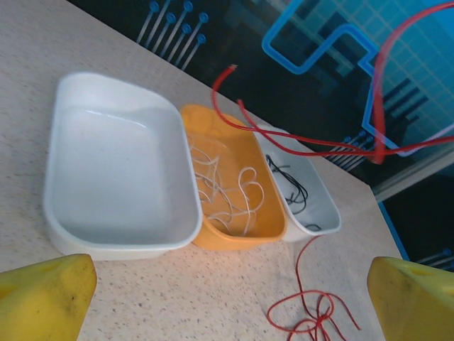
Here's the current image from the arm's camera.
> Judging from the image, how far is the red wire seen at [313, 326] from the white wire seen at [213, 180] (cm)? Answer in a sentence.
The Euclidean distance from the red wire seen at [313, 326] to the white wire seen at [213, 180] measures 27.5 centimetres.
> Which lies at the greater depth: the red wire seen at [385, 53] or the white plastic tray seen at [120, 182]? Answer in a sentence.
Between the red wire seen at [385, 53] and the white plastic tray seen at [120, 182], the greater distance from the camera belongs to the red wire.
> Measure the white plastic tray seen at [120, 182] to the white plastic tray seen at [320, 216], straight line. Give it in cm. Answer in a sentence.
distance from the white plastic tray seen at [120, 182] to the white plastic tray seen at [320, 216] is roughly 40.0 centimetres
